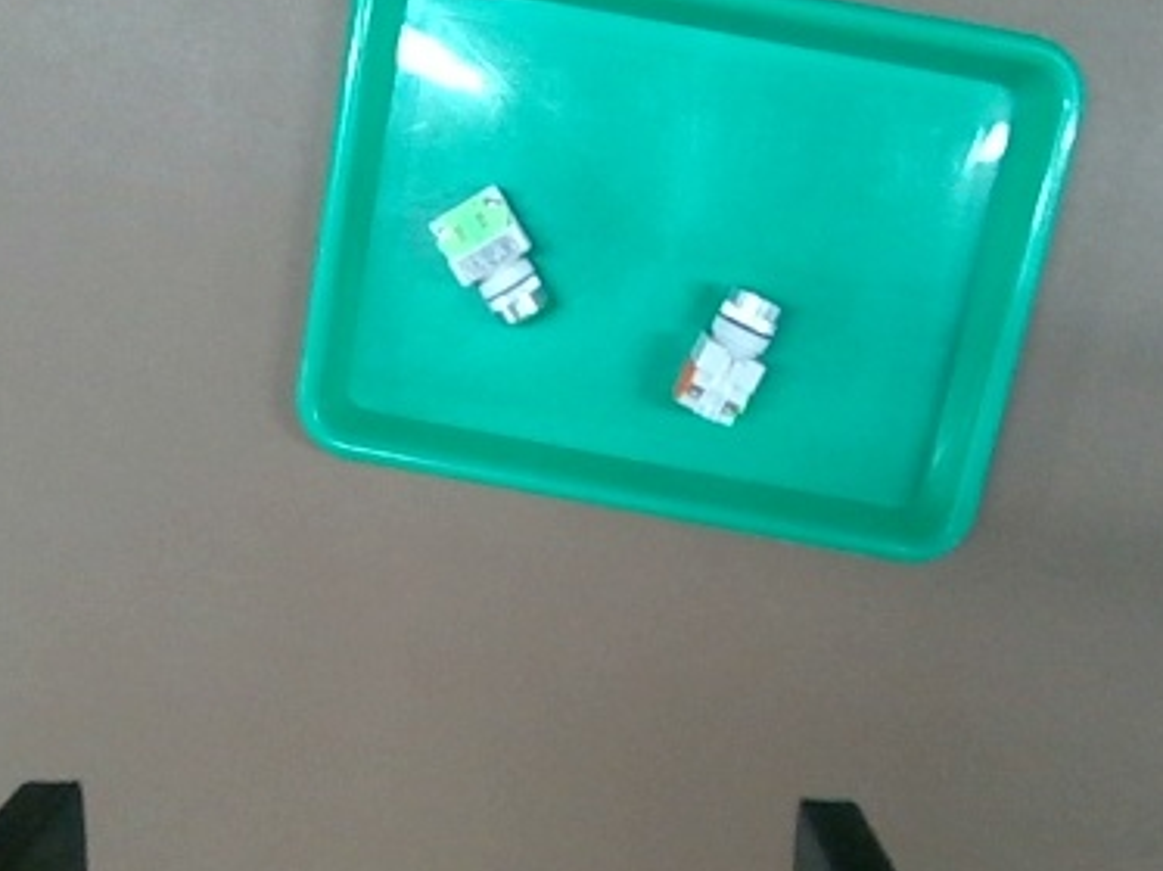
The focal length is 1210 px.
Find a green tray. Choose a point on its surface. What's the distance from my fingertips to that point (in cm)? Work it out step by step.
Where the fingertips would meet: at (441, 867), depth ≈ 16.4 cm
Green tray: at (688, 135), depth ≈ 58.0 cm
Forward = object depth − fingertip depth = 58.0 − 16.4 = 41.6 cm
Right of the fingertips ≈ 9.3 cm
Down from the fingertips ≈ -19.5 cm
Straight-line distance = √(forward² + right² + down²) = √(41.6² + 9.3² + (-19.5)²) = 46.9 cm
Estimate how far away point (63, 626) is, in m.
0.652
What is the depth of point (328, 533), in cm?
63.3
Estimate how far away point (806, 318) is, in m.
0.596
